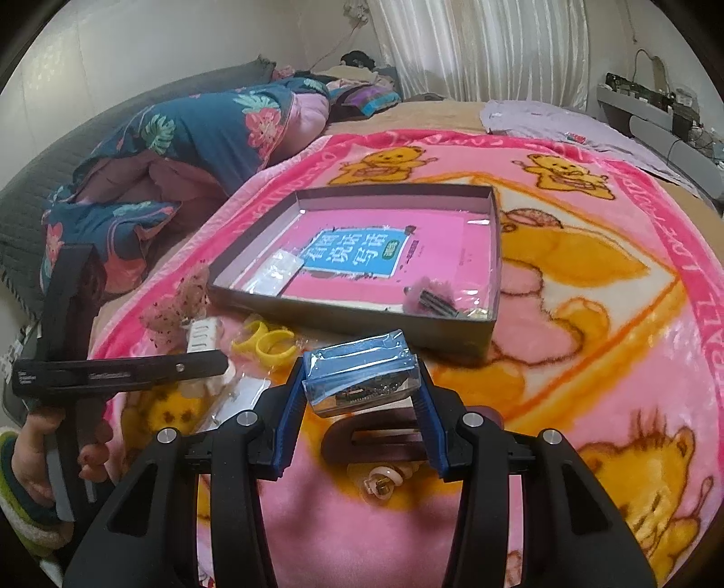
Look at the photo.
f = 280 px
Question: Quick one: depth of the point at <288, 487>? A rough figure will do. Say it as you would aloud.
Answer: six inches

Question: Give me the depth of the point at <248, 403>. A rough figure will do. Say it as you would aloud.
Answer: seven inches

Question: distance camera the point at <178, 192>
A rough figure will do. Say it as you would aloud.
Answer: twenty-one inches

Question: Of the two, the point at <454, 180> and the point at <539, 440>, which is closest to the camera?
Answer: the point at <539, 440>

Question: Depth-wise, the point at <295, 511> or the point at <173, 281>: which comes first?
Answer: the point at <295, 511>

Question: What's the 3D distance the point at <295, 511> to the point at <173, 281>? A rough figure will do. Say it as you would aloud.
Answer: sixteen inches

